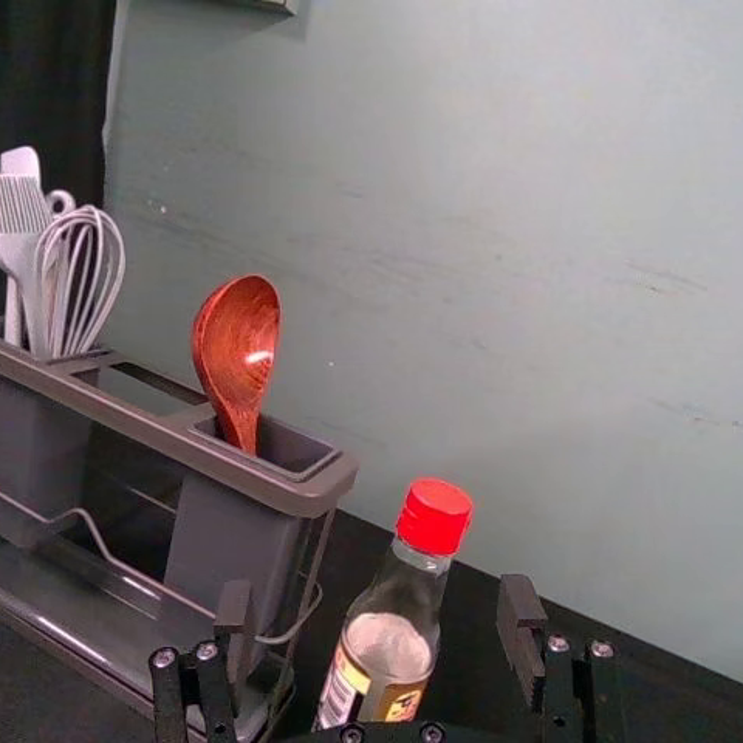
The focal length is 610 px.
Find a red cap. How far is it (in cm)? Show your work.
Location: (437, 511)
Endpoints: (424, 552), (447, 483)
Span in pixels = √((447 - 424)² + (552 - 483)²) = 73 px
True span ≈ 3.3 cm
Depth = focal length × true span / span in pixels = 610 × 3.3 / 73 = 27.6 cm
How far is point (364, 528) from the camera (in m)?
0.565
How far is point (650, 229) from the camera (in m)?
0.704
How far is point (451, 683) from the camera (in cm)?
40.6
